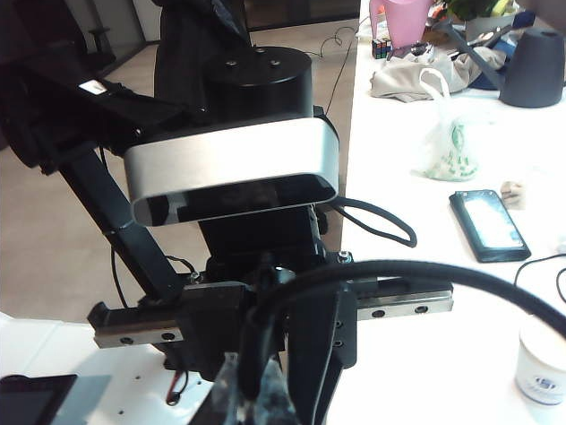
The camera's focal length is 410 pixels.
depth to the point at (142, 27) (cm) = 511
depth to the point at (373, 64) (cm) = 153
depth to the point at (376, 339) (cm) = 58
